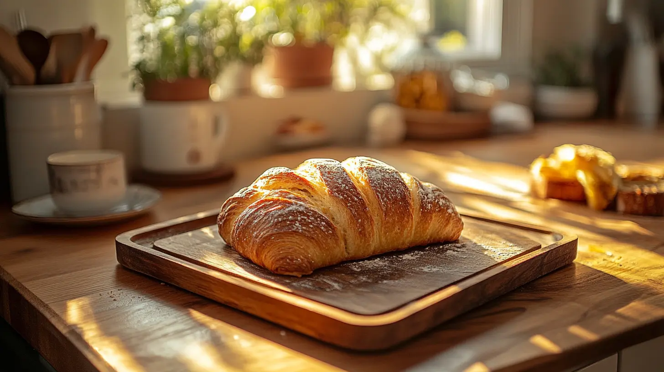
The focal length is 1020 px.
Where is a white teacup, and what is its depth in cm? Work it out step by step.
Location: (87, 180)
Endpoints: (49, 181), (126, 180)
Apparent size = sqrt((126 - 49)^2 + (181 - 180)^2) = 77 px
Real size ≈ 7.8 cm
Distance = focal length * real size / apparent size = 1020 * 7.8 / 77 = 103.3 cm
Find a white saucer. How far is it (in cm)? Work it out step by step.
Location: (116, 214)
Endpoints: (15, 214), (160, 198)
Apparent size = sqrt((160 - 15)^2 + (214 - 198)^2) = 146 px
Real size ≈ 14.9 cm
Distance = focal length * real size / apparent size = 1020 * 14.9 / 146 = 104.1 cm
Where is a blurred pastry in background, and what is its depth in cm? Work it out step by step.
Location: (576, 175)
Endpoints: (531, 171), (619, 180)
Apparent size = sqrt((619 - 531)^2 + (180 - 171)^2) = 88 px
Real size ≈ 9.6 cm
Distance = focal length * real size / apparent size = 1020 * 9.6 / 88 = 111.3 cm
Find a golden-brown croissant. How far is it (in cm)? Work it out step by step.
Location: (334, 214)
Endpoints: (219, 222), (452, 206)
Apparent size = sqrt((452 - 219)^2 + (222 - 206)^2) = 234 px
Real size ≈ 19.7 cm
Distance = focal length * real size / apparent size = 1020 * 19.7 / 234 = 85.9 cm
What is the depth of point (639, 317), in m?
0.789
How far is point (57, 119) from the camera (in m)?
1.116
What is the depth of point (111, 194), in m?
1.041
